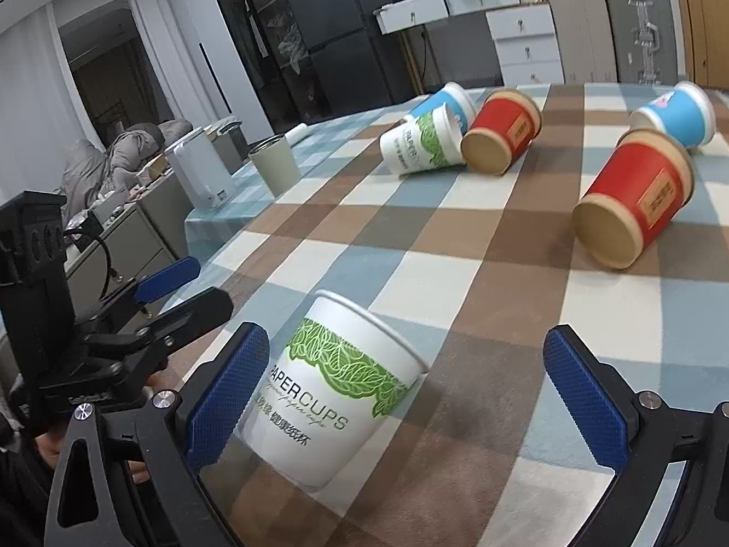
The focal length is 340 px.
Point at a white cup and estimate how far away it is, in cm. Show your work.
Position in the image: (427, 142)
Edge pixels: (416, 118), (427, 170)
Apparent span = sqrt((427 - 416)**2 + (170 - 118)**2) = 53 px
Actual span ~ 6.2 cm
Depth = focal length * actual span / apparent span = 340 * 6.2 / 53 = 39.8 cm
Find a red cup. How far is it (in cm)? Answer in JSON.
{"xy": [646, 179], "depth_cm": 17.5}
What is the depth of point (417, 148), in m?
0.37
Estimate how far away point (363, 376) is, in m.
0.13
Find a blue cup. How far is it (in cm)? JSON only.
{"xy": [451, 95], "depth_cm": 42.4}
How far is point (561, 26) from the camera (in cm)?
140.8
